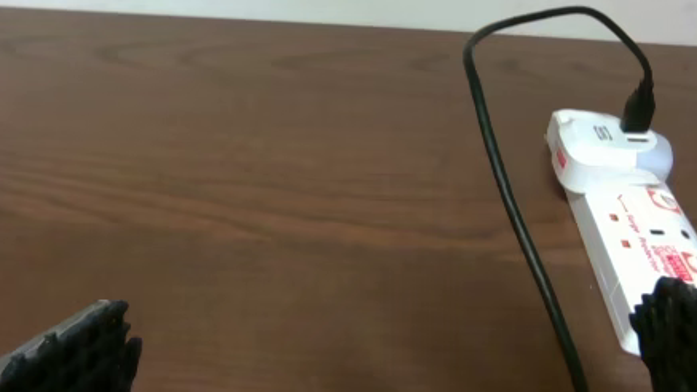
Prompt: What's the lateral misalignment of the white adapter at (613,166) relative to the jaws?
[A] 15.0 cm to the left [B] 15.0 cm to the right
Response: B

Prompt: How far away along the pointing direction is the white adapter at (613,166) from the gripper fingertips?
[A] 11.1 cm [B] 21.6 cm
Response: B

